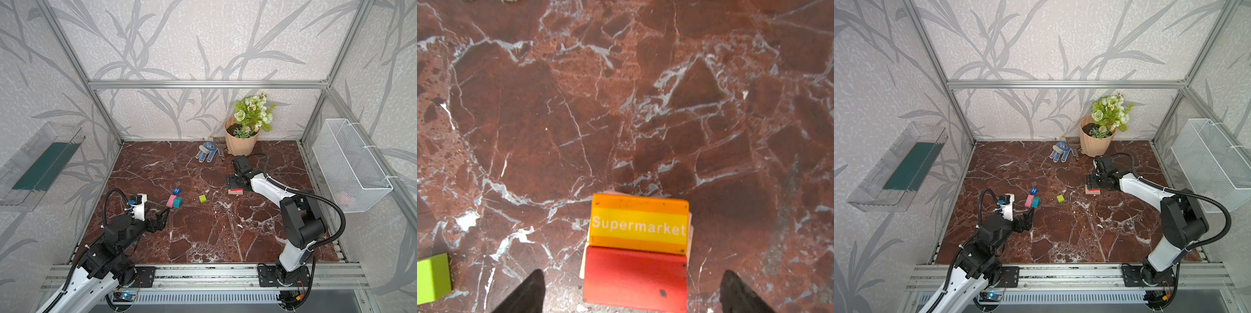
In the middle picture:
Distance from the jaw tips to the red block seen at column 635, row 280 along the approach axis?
Roughly 0.7 inches.
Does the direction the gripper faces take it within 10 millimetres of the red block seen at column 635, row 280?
No.
